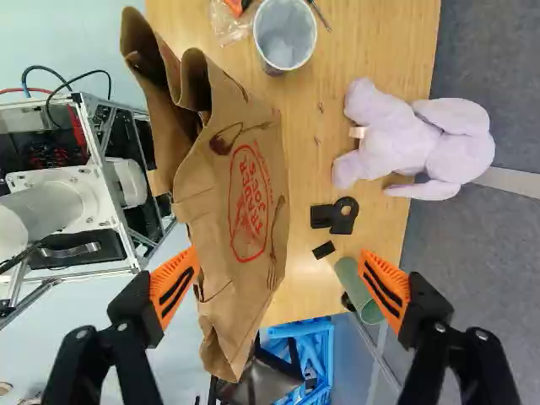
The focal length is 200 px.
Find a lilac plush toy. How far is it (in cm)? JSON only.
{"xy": [440, 137], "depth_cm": 38.5}
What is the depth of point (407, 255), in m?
0.649
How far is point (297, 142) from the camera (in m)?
0.470
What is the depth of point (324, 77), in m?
0.428
